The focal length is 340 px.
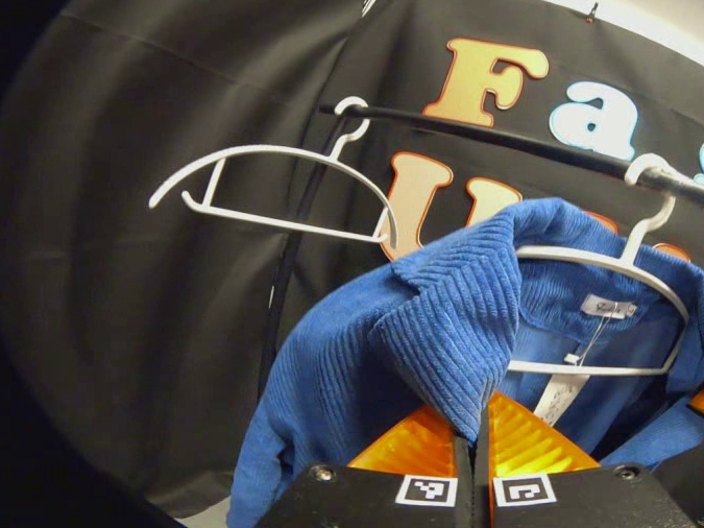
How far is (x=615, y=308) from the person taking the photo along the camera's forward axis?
18.0 cm

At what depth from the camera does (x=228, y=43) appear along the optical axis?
0.55 metres

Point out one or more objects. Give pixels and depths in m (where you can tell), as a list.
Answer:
- blue corduroy jacket (436,329): 0.117 m
- white hanger (612,264)

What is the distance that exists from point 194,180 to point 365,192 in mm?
466

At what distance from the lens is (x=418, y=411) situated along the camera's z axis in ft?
0.40

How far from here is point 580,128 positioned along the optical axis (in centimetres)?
59.1

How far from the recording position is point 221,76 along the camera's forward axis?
1.948ft

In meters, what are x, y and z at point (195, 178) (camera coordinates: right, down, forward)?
(-0.362, -0.187, 0.659)

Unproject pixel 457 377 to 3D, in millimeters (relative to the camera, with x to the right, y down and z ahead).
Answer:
(35, 48, 111)

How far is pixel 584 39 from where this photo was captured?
562mm

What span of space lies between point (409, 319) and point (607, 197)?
0.72 metres

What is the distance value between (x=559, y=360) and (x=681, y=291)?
0.383 feet

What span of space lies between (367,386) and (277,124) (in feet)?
2.77

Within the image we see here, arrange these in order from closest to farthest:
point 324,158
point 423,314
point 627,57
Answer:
point 423,314
point 324,158
point 627,57

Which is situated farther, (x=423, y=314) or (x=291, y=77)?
(x=291, y=77)

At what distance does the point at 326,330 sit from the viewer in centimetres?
15.4

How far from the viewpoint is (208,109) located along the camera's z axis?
1.998ft

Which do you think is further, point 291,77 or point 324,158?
point 291,77
